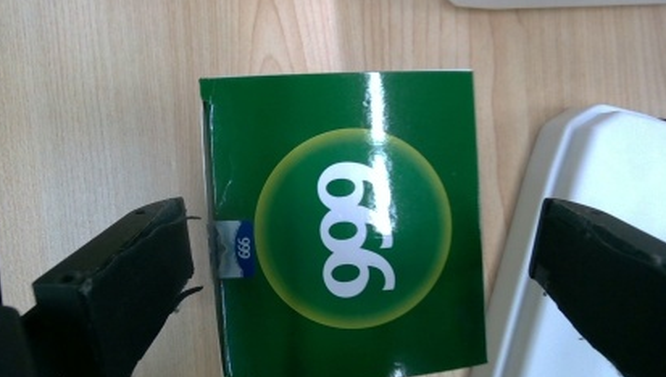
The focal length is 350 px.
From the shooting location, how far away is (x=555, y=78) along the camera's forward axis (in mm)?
183

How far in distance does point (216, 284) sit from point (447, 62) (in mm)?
150

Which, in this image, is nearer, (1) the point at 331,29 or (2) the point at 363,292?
(2) the point at 363,292

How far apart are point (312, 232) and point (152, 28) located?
5.22 inches

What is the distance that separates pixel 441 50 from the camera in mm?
175

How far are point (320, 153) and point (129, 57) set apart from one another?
0.122 metres

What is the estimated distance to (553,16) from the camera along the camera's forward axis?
0.182m

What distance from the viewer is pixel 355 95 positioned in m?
0.094

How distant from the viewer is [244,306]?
9.2 centimetres

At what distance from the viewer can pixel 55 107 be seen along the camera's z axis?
0.509 ft

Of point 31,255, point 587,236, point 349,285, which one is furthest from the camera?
point 31,255

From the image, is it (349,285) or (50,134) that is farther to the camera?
(50,134)

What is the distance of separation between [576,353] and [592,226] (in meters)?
0.119

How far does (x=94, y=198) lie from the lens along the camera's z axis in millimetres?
158

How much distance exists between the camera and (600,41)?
0.608 feet

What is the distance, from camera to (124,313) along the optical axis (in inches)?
2.52

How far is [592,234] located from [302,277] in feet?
0.220

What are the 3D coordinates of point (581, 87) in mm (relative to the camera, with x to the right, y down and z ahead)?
(131, -53, 184)

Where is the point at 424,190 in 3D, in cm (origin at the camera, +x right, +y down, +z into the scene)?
(2.5, 0.1, 9.6)

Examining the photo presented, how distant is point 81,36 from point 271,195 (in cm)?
13.6

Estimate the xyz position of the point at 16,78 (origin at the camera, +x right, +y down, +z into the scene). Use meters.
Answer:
(-0.139, -0.049, 0.153)

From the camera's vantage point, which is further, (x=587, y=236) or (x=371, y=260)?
(x=371, y=260)

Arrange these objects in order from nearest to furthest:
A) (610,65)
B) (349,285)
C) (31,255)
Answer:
(349,285)
(31,255)
(610,65)
